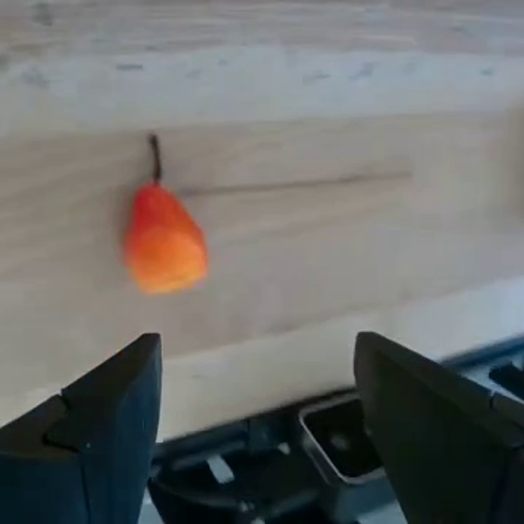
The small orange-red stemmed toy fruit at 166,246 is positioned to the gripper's left.
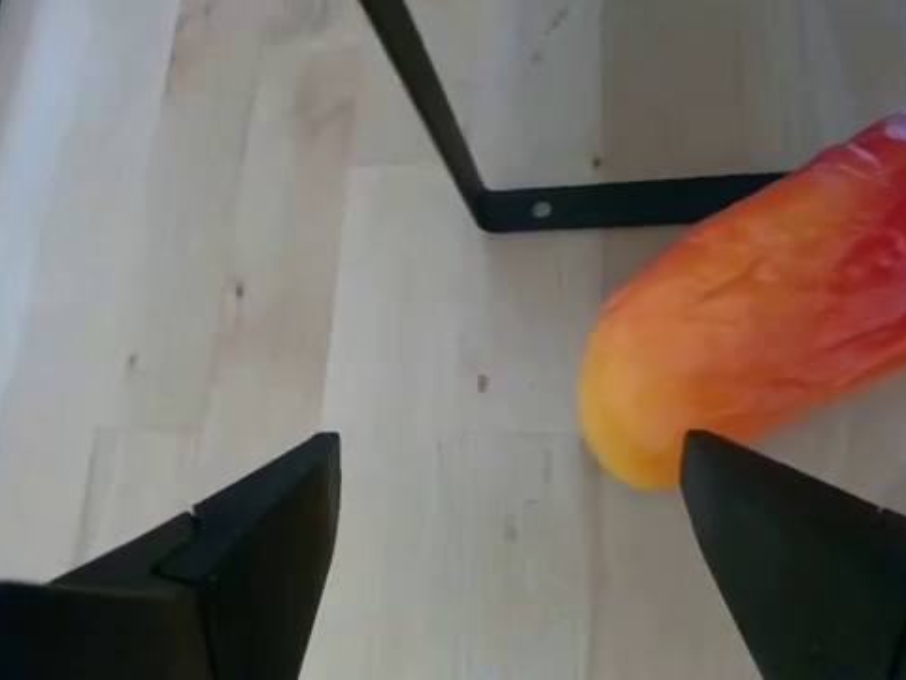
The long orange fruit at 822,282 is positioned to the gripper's right.
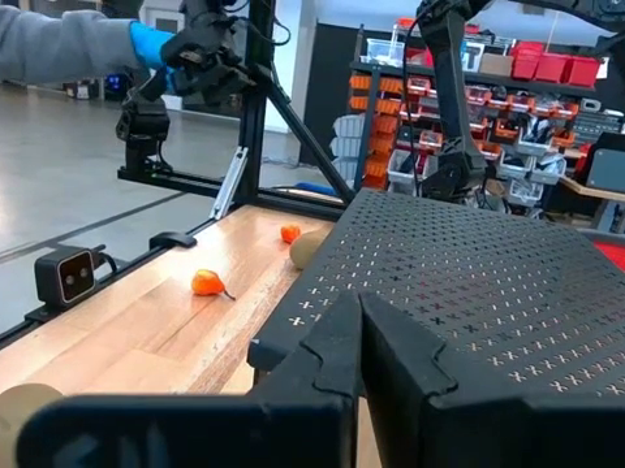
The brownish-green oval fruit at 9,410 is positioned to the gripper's left.
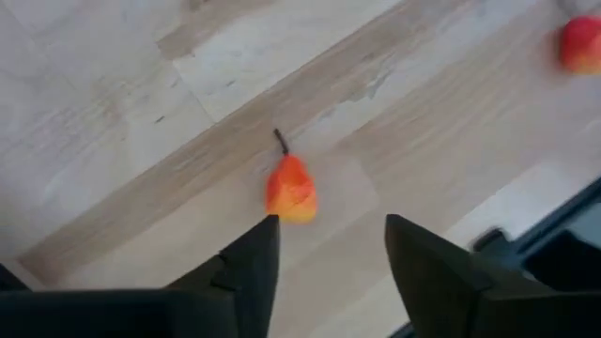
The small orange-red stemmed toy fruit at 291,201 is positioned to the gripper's left.
